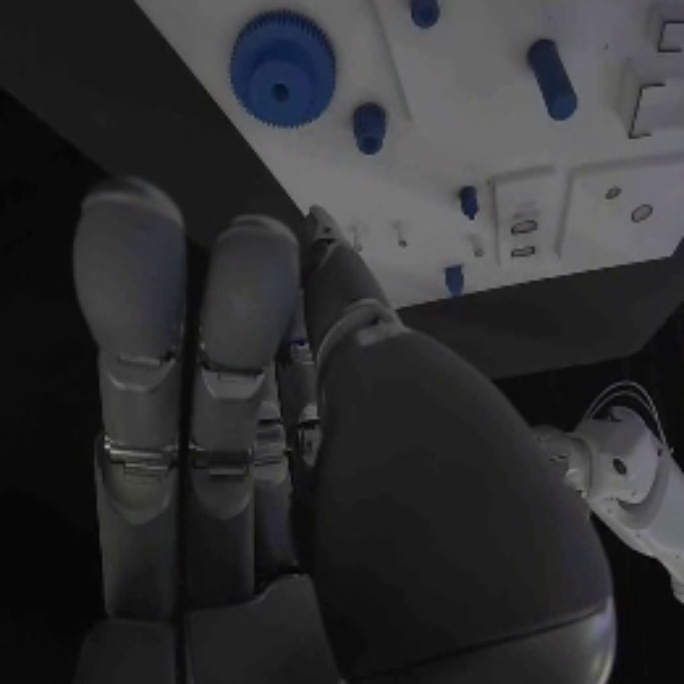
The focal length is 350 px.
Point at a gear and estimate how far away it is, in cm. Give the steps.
Location: (286, 66)
Endpoints: (281, 11), (281, 127)
Size in pixels = 127 - 11 = 116 px
True size ≈ 5.5 cm
Distance = focal length · true size / size in pixels = 350 · 5.5 / 116 = 16.6 cm
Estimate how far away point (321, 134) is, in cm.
22.4
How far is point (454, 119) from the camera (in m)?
0.20
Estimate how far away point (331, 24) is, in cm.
15.9
